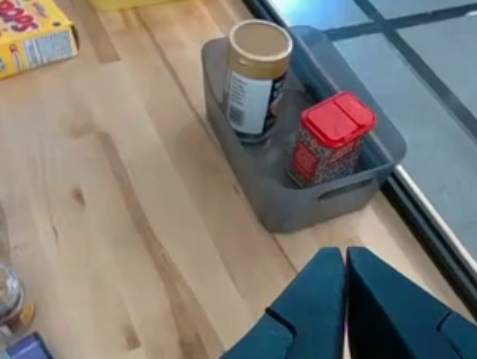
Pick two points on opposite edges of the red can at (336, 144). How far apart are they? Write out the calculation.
Actual span ≈ 5.9 cm
Opposite edges: (301, 128), (358, 154)
Span in pixels = √((358 − 301)² + (154 − 128)²) = 63 px
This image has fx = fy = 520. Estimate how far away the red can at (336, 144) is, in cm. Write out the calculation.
Depth = focal length × actual span ÷ span in pixels = 520 × 5.9 ÷ 63 = 48.7 cm
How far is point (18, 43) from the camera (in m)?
0.512
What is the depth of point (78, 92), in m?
0.537
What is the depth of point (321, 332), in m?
0.068
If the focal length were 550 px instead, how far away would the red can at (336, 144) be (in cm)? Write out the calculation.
Depth = focal length × actual span ÷ span in pixels = 550 × 5.9 ÷ 63 = 51.5 cm
